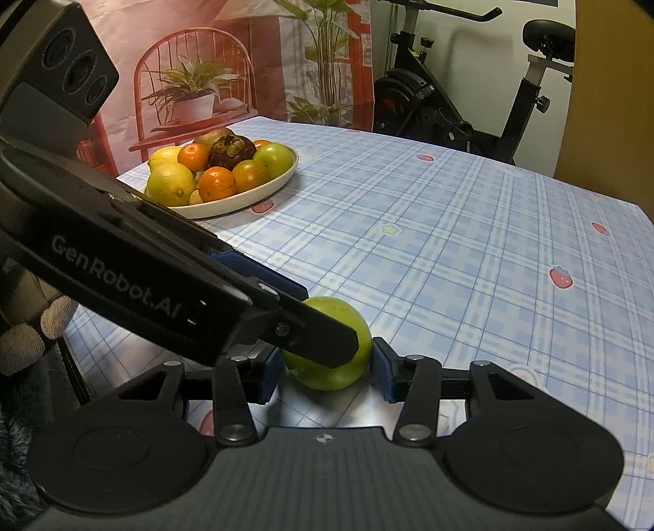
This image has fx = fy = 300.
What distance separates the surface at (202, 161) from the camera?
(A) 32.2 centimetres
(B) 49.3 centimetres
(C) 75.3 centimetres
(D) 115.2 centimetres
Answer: (A) 32.2 centimetres
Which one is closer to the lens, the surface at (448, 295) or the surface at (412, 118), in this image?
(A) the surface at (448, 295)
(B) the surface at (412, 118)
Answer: (A) the surface at (448, 295)
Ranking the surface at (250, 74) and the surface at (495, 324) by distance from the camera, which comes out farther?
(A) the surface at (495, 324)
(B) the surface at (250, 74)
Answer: (B) the surface at (250, 74)
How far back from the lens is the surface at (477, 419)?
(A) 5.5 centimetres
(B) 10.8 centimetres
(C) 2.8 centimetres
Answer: (A) 5.5 centimetres
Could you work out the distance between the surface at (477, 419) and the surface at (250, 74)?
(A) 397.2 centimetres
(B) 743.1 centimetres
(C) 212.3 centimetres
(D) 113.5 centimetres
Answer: (D) 113.5 centimetres
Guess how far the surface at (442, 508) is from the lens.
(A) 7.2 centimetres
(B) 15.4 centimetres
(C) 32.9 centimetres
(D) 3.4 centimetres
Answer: (D) 3.4 centimetres
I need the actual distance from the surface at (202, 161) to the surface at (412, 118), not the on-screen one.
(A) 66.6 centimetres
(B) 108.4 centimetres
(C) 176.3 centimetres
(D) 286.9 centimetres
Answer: (B) 108.4 centimetres
